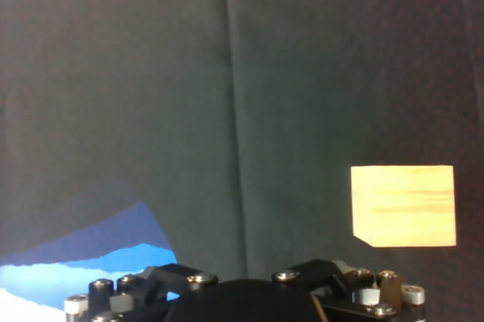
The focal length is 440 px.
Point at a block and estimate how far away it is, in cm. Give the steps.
Pixel: (402, 194)
Edges: (353, 207), (454, 205)
Size in the image = √((454 − 353)² + (207 − 205)²) = 101 px
Real size ≈ 7.8 cm
Distance = focal length × real size / size in the image = 440 × 7.8 / 101 = 34.0 cm
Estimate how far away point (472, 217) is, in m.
0.382
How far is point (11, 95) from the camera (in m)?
0.382
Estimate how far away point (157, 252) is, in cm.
37.5
